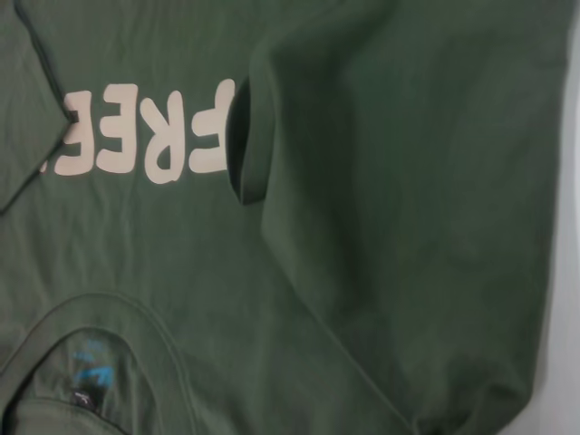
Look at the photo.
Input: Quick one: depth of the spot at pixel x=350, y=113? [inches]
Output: 9.4 inches
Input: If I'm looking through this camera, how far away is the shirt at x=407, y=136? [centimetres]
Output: 22.8 centimetres
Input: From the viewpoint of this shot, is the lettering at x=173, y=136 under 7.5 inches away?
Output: No
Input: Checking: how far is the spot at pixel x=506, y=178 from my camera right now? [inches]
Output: 8.1 inches
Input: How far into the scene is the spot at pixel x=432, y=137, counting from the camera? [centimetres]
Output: 22.2 centimetres
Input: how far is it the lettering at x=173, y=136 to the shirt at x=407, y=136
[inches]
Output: 5.7 inches
